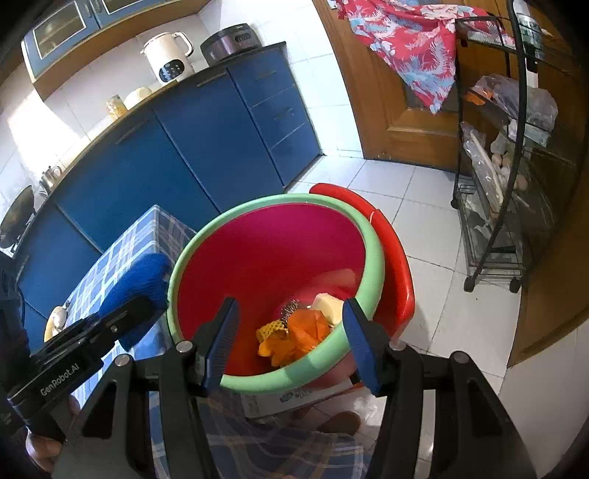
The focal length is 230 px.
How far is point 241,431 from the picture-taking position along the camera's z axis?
8.37 inches

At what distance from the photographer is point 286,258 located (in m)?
0.373

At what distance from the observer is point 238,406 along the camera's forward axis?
0.315m

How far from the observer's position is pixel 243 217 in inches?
12.50

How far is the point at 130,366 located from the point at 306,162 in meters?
1.354

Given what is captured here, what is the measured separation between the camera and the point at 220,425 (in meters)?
0.171

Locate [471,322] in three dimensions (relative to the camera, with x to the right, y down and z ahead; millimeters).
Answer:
(552, 244, 507)

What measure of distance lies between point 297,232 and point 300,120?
3.512ft

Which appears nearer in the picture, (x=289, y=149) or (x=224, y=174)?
(x=224, y=174)

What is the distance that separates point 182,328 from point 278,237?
7.53 inches

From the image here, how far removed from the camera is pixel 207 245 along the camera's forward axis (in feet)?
0.988

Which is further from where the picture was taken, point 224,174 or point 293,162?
point 293,162

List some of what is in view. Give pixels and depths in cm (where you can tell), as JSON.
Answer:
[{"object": "red lid", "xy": [396, 258], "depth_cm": 23.2}, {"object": "white kettle", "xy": [169, 61]}, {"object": "bin", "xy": [370, 254], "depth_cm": 17.9}, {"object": "red shirt", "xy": [412, 40]}, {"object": "table", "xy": [122, 251], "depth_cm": 36.4}, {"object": "cloth", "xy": [137, 283]}]

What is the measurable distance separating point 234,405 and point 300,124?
4.258 feet

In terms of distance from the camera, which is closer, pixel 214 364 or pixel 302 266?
pixel 214 364

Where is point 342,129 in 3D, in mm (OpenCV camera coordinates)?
(284, -657, 1154)

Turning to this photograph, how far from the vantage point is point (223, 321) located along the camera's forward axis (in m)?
0.091

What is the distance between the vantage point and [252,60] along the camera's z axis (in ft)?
2.599
